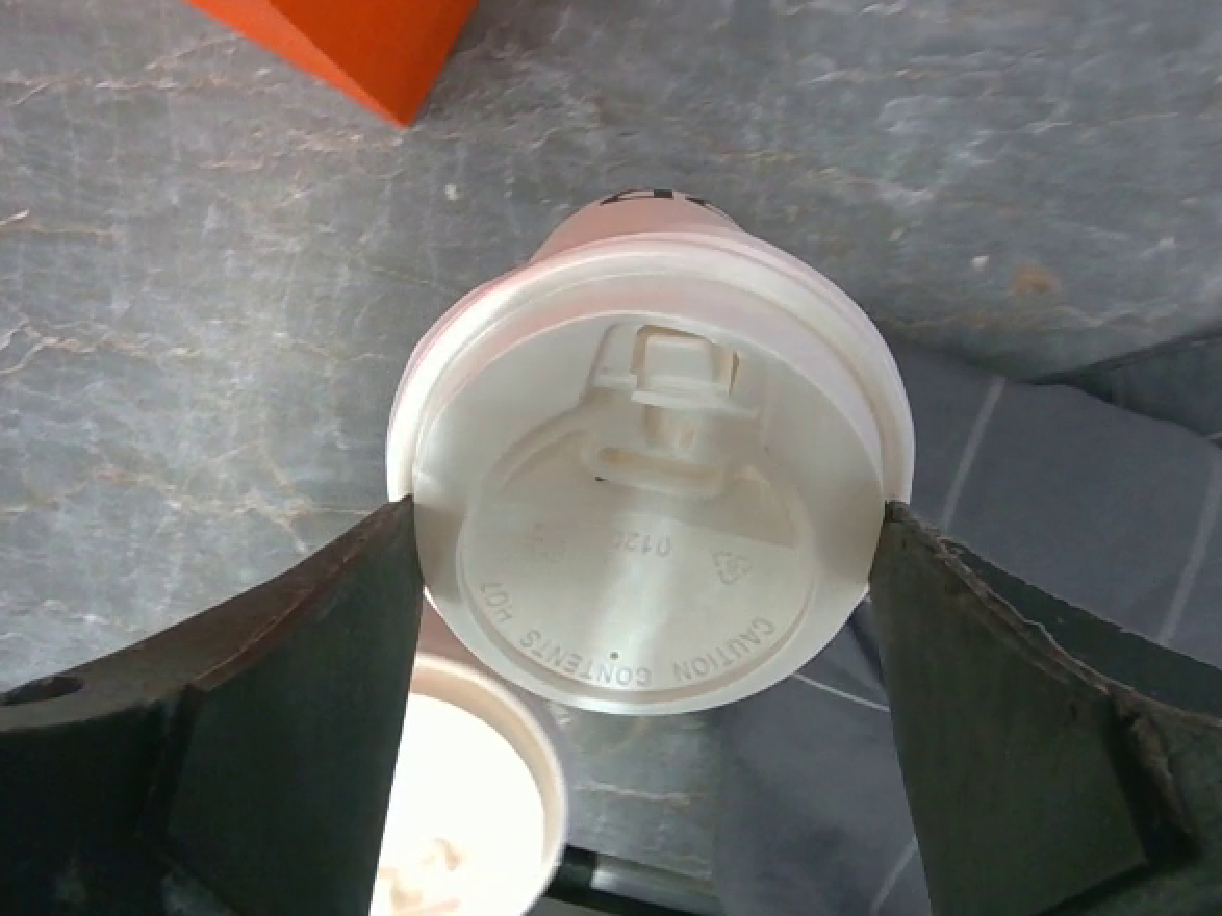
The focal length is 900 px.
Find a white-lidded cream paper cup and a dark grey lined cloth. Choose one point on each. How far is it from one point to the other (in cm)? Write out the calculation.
White-lidded cream paper cup: pixel (652, 427), depth ≈ 13.7 cm
Dark grey lined cloth: pixel (1166, 479), depth ≈ 30.2 cm
Difference in the image plane ≈ 17.4 cm
Depth difference = 30.2 − 13.7 = 16.5 cm
Distance = √(difference in the image plane² + depth difference²) = √(17.4² + 16.5²) = 24.0 cm
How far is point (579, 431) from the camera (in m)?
0.14
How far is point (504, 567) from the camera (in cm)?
14.7
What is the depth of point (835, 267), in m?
0.33
